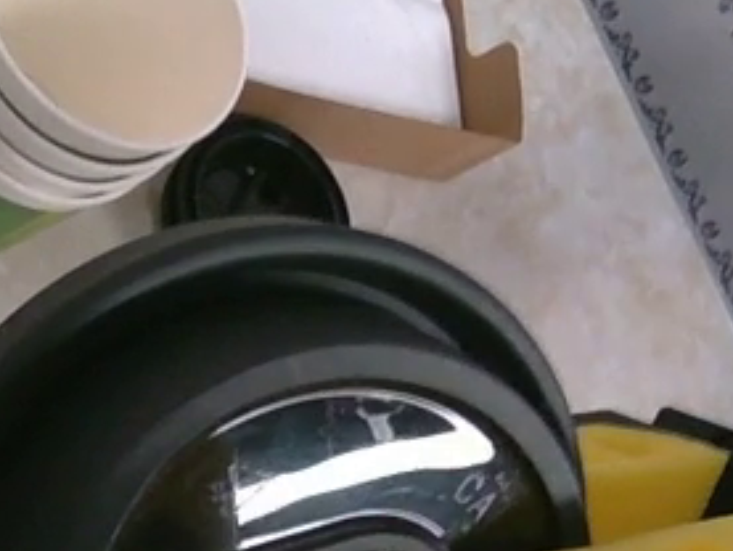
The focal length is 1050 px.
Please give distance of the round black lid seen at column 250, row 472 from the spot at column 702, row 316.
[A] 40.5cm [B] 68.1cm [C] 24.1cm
[B] 68.1cm
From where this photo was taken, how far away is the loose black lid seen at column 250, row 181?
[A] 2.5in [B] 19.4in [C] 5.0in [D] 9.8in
[B] 19.4in
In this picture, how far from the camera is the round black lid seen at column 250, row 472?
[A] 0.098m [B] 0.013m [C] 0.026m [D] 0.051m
[A] 0.098m
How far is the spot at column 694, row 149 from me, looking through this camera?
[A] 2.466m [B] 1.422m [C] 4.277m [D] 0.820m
[D] 0.820m
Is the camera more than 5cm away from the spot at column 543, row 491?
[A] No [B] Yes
[B] Yes
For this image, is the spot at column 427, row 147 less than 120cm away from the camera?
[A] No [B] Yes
[B] Yes
